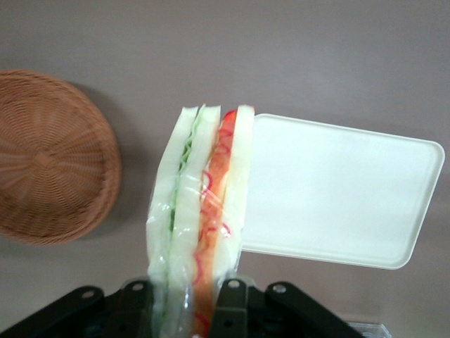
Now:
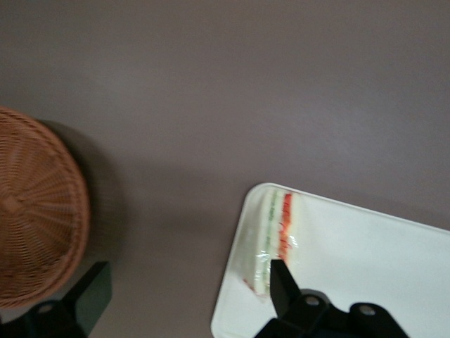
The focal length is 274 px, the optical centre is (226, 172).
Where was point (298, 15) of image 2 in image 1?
out of view
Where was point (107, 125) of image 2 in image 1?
[119, 80]
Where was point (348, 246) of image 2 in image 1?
[328, 158]
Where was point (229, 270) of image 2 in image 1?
hidden
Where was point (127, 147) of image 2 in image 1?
[139, 97]
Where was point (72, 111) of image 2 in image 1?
[84, 70]
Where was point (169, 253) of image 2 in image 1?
hidden
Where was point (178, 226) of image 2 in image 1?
hidden
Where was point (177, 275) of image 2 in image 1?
hidden
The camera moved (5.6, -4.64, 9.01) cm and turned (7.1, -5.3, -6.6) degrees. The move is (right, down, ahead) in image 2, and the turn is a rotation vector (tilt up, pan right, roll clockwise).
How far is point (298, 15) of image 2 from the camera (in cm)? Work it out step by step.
In image 1: out of view, so can't triangulate
Estimated depth ≈ 37.8 cm
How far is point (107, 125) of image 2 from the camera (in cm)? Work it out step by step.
In image 1: (119, 80)
Lens distortion: small
Corrected for the turn = (119, 80) rotated by (-7.1, 5.3, 6.6) degrees = (159, 109)
Parallax in x = 159 - 107 = 52 px
Pixels from centre = 159 - 226 = -67 px
Depth = (focal length · move right - pixels from centre · move ahead) / parallax = (274 · 5.6 - (-67) · 9.01) / 52 = (1534.4 - (-603.67)) / 52 = 2138.07 / 52 = 41.1 cm
